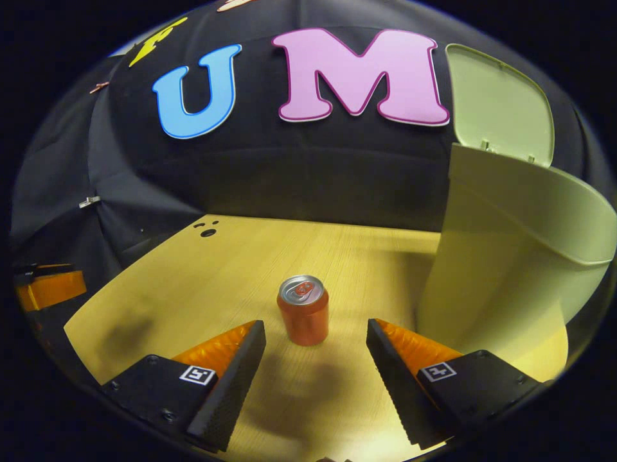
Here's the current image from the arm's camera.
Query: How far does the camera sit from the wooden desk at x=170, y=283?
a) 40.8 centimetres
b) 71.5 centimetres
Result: a
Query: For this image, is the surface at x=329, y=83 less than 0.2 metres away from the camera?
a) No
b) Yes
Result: a
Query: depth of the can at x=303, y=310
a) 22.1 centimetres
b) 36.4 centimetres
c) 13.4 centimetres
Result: a
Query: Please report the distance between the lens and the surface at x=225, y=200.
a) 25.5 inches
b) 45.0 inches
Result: a
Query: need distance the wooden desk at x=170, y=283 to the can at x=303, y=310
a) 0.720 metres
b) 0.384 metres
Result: b
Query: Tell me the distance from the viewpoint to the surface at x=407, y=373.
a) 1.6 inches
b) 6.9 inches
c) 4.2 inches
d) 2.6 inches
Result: d
